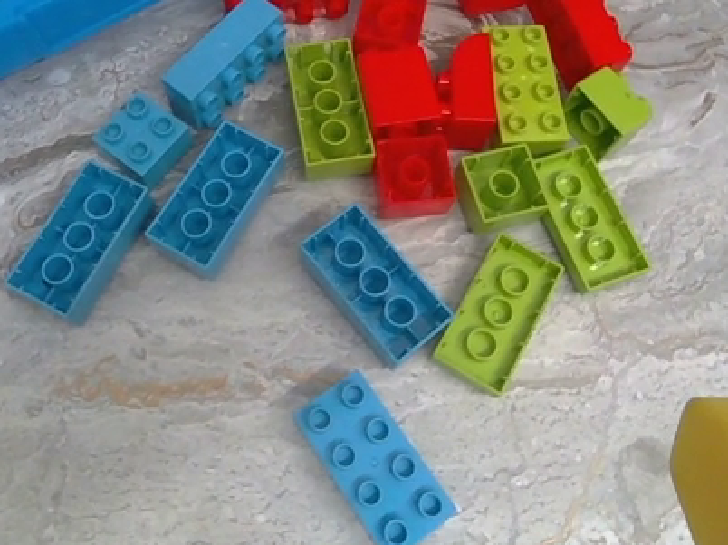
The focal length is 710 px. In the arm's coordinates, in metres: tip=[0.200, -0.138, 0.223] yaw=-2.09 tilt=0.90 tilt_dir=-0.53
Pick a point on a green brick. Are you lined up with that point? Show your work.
Green brick: at (484, 343)
Going straight down, the gripper lands at: (313, 491)
Offset right in the picture: about 0.072 m
Offset up in the picture: about 0.058 m
Picture right, in the arm's axes = (cos(yaw), sin(yaw)) = (cos(-2.09), sin(-2.09)) = (-0.496, -0.868)
Picture up, in the arm's axes = (-sin(yaw), cos(yaw)) = (0.868, -0.496)
Move = offset right * picture right + offset up * picture up = 0.072 * (-0.496, -0.868) + 0.058 * (0.868, -0.496) = (0.015, -0.091) m
Goal = tip + move = (0.200, -0.138) + (0.015, -0.091) = (0.215, -0.229) m
Distance to move = sqrt(0.015^2 + (-0.091)^2) = 0.092 m
Lined up (within 0.02 m)? 0.092 >= 0.02, so no
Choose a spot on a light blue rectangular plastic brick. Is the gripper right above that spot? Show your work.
Light blue rectangular plastic brick: at (198, 229)
Going straight down, the gripper lands at: (313, 491)
Offset right in the picture: about -0.051 m
Offset up in the picture: about 0.106 m
Picture right, in the arm's axes = (cos(yaw), sin(yaw)) = (cos(-2.09), sin(-2.09)) = (-0.496, -0.868)
Picture up, in the arm's axes = (-sin(yaw), cos(yaw)) = (0.868, -0.496)
Move = offset right * picture right + offset up * picture up = -0.051 * (-0.496, -0.868) + 0.106 * (0.868, -0.496) = (0.117, -0.008) m
Goal = tip + move = (0.200, -0.138) + (0.117, -0.008) = (0.317, -0.146) m
Distance to move = sqrt(0.117^2 + (-0.008)^2) = 0.117 m
Lined up (within 0.02 m)? 0.117 >= 0.02, so no
